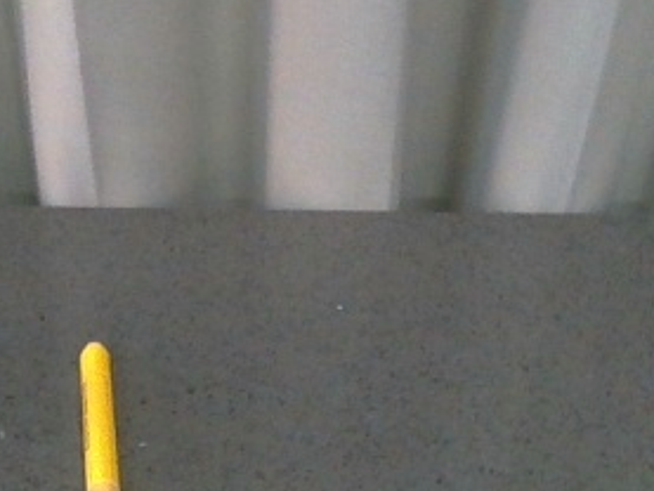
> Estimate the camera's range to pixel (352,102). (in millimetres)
618
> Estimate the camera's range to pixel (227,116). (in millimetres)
650
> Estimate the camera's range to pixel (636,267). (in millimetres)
634
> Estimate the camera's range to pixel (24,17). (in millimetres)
571
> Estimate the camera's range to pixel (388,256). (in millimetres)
622
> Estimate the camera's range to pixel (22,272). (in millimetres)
577
